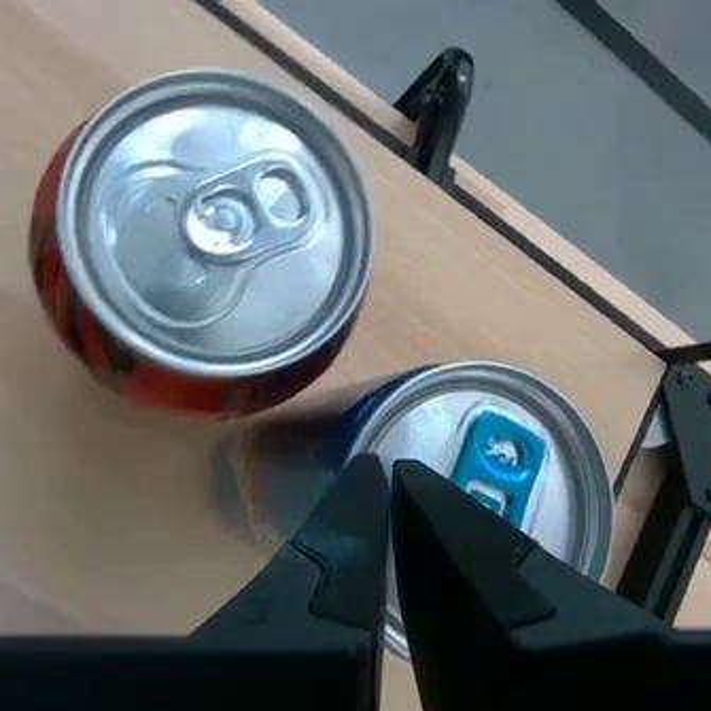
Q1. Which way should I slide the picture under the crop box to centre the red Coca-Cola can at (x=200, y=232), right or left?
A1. right

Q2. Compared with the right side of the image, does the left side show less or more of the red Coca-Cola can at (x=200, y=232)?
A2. more

